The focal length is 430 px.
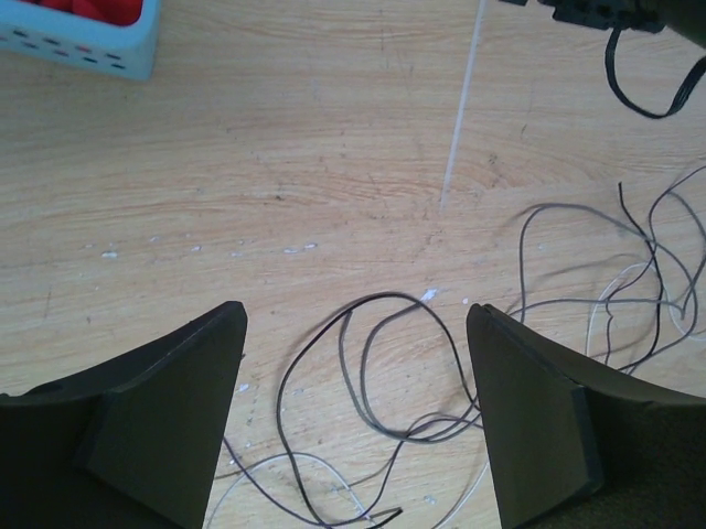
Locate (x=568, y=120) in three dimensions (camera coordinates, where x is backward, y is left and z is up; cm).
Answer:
(-40.1, -20.1, 13.5)

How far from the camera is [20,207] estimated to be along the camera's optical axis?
10.19 inches

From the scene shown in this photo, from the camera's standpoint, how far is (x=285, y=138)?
0.313 m

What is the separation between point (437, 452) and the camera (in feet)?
1.175

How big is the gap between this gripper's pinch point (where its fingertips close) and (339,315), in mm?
176

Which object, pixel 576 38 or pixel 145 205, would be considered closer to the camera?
pixel 145 205

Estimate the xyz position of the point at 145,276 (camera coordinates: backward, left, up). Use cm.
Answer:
(-28.3, 13.7, -0.7)

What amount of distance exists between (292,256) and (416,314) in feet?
0.366

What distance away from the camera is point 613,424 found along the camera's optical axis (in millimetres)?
63

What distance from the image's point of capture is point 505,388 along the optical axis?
4.29 inches

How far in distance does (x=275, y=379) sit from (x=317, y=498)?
98mm

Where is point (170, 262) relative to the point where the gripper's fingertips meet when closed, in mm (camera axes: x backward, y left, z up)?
(-138, 116, 19)

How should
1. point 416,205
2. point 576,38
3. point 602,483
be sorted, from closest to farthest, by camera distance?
point 602,483 < point 416,205 < point 576,38

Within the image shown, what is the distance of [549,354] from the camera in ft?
0.312

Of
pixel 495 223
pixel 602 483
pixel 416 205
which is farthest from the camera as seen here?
pixel 495 223

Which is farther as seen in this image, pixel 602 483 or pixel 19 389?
pixel 19 389

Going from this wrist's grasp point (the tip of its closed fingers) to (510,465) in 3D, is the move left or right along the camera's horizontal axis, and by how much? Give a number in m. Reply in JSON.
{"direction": "right", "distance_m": 0.045}

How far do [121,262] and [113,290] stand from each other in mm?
19

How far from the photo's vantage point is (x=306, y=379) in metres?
0.320

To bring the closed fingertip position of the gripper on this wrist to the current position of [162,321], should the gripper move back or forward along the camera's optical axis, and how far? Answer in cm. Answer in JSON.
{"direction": "forward", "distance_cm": 13.7}

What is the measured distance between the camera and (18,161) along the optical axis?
25.8 cm

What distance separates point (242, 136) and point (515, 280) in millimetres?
258

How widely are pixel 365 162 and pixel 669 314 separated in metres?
0.366

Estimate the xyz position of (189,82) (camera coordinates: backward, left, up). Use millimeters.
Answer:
(-290, 111, 124)

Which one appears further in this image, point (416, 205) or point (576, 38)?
point (576, 38)

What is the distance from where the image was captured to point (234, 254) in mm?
302

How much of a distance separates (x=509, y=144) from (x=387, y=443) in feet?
0.899
